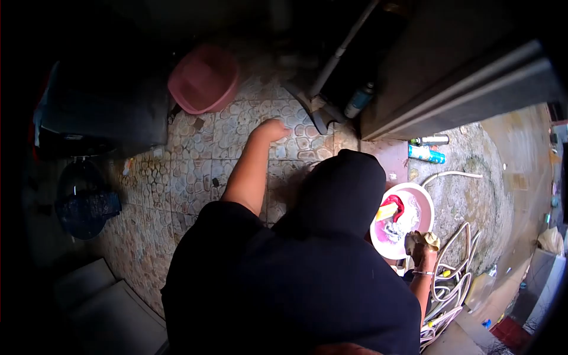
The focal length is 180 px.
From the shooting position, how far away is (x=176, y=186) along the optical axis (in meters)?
0.85

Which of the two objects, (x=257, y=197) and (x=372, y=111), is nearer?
(x=257, y=197)

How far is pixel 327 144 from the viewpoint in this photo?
0.81 meters

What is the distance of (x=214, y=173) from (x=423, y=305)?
0.98 meters

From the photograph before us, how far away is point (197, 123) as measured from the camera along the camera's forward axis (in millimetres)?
812

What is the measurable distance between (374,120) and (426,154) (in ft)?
1.44

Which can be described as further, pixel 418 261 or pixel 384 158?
pixel 384 158

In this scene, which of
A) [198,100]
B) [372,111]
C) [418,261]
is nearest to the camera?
[418,261]

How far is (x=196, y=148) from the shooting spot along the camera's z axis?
0.83 metres

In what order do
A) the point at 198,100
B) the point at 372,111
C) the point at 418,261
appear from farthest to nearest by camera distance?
the point at 198,100 → the point at 372,111 → the point at 418,261

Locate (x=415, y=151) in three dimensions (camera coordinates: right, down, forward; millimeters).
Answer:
(604, -166, 790)

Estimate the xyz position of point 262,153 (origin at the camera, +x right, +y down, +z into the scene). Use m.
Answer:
(-0.079, -0.065, 0.391)

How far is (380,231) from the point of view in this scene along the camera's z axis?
0.77 m

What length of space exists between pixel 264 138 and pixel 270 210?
48.1 cm

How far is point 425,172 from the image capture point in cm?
85.5

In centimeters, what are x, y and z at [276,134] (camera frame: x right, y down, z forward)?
(-5.3, -12.1, 43.9)

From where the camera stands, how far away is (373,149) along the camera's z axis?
0.79 m

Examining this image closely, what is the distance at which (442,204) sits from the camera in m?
0.88

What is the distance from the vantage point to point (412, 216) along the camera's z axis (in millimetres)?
755

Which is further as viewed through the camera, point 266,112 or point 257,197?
point 266,112

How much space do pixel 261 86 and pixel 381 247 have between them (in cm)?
97.1

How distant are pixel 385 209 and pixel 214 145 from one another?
848 mm

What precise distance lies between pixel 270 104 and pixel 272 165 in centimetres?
29.6
